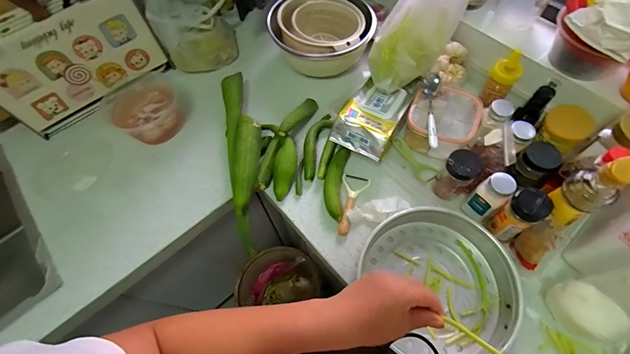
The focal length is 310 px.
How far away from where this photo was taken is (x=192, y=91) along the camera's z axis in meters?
0.79

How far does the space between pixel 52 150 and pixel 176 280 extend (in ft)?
1.44

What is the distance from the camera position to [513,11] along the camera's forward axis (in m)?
0.70

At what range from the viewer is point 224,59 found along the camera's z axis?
33.68 inches

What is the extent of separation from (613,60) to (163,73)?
1.00 m

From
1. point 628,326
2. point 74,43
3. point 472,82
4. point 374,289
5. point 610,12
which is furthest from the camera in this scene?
point 472,82

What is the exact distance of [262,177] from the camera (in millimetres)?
667

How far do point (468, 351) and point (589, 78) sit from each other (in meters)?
0.60

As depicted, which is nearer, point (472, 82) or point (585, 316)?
point (585, 316)

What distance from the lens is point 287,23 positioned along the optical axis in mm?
769

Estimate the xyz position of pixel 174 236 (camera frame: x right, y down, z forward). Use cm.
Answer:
(-28.8, 12.2, 64.1)

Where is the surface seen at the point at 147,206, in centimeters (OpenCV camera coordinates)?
(-36.8, 6.5, 68.7)

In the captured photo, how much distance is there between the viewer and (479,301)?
55.6cm

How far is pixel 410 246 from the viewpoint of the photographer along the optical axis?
0.62 meters

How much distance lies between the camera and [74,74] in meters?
0.70

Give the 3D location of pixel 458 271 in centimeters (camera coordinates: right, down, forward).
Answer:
(27.1, 17.9, 59.1)

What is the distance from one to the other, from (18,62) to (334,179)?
2.185ft

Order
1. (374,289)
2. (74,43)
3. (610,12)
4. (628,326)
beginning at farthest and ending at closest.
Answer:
(74,43)
(610,12)
(628,326)
(374,289)

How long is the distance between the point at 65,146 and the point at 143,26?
0.35 metres

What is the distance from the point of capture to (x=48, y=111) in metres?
0.72

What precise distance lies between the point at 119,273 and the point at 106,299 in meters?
0.07

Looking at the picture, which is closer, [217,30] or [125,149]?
[125,149]

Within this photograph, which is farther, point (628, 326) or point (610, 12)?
point (610, 12)
